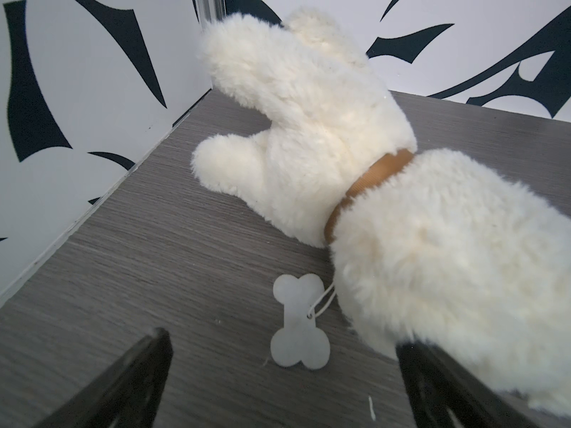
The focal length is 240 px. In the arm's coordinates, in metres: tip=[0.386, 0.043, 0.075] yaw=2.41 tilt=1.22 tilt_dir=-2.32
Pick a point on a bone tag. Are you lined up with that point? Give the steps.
Bone tag: at (300, 342)
Spot straight below the gripper: (276, 372)
Offset right in the image ≈ 0.016 m
Offset up in the image ≈ 0.014 m
Image right, in the arm's axes = (cos(yaw), sin(yaw)) = (cos(2.41), sin(2.41)) = (-0.744, 0.668)
Image up, in the arm's axes = (-sin(yaw), cos(yaw)) = (-0.668, -0.744)
Move = offset right × image right + offset up × image up = 0.016 × (-0.744, 0.668) + 0.014 × (-0.668, -0.744) = (-0.021, 0.000) m
New position = tip + move = (0.386, 0.043) + (-0.021, 0.000) = (0.365, 0.043) m
Length of the move = √((-0.021)² + 0.000²) = 0.021 m
Lined up (within 0.02 m)? 0.021 ≥ 0.02, so no
